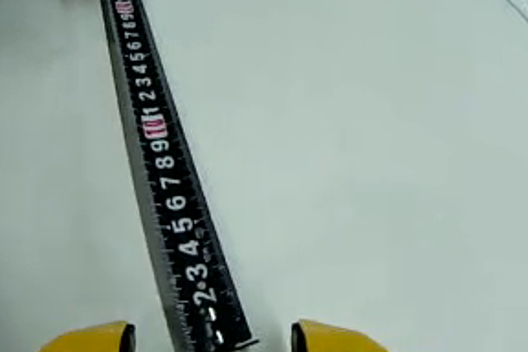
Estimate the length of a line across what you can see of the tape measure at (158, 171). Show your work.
Real span ≈ 2.6 cm
Edges: (134, 180), (192, 161)
Apparent span = √((192 - 134)² + (180 - 161)²) = 61 px
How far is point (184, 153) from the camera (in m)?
0.17
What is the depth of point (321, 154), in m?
0.18
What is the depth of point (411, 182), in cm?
17.5
